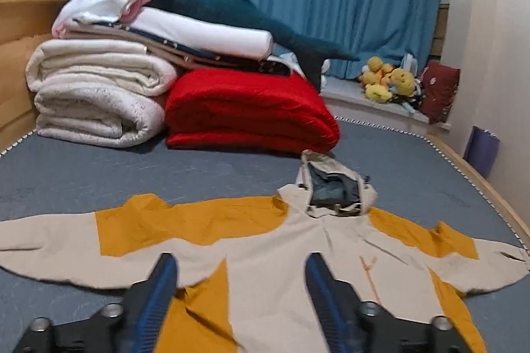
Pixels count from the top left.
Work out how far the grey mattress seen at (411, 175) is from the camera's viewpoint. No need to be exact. 90 cm
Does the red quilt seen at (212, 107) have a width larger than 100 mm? Yep
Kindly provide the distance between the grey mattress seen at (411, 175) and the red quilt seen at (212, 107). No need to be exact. 80 cm
